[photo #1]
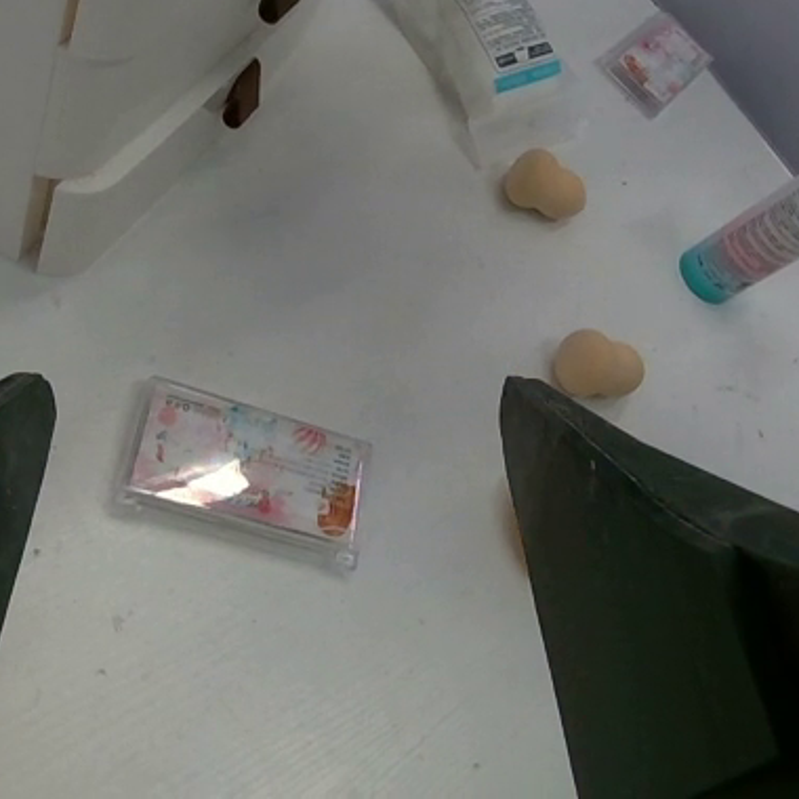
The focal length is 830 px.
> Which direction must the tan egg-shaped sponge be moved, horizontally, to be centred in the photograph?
left
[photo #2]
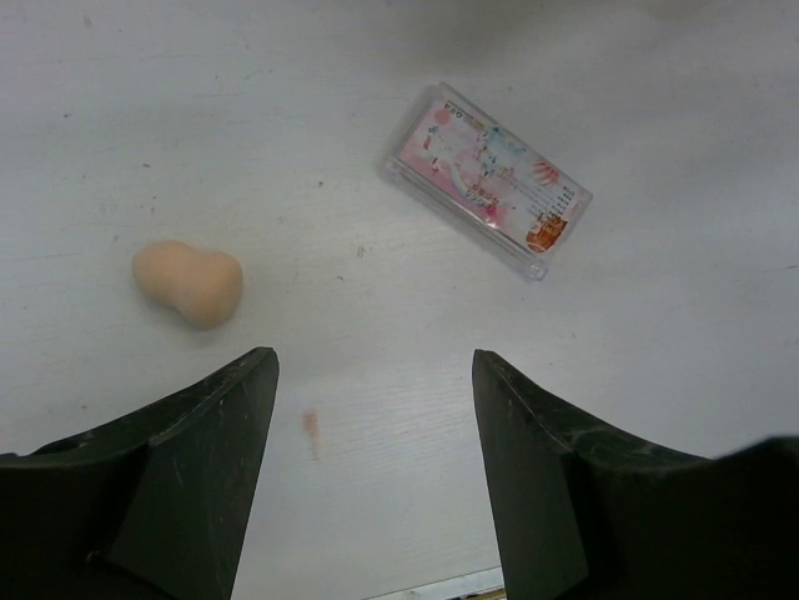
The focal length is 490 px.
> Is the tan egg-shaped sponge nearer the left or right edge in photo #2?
left
